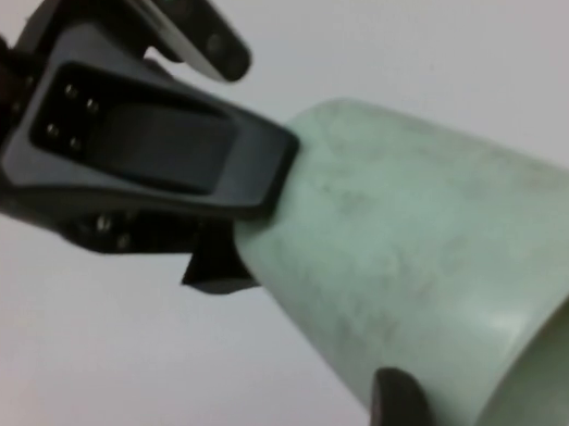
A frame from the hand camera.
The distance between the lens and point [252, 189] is 16.0cm.
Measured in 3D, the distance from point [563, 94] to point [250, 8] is 27.5cm.
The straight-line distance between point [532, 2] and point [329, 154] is 47.5cm.
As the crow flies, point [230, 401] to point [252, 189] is 50.2cm.
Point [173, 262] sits 61.7cm from the camera.
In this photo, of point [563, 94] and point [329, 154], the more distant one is point [563, 94].
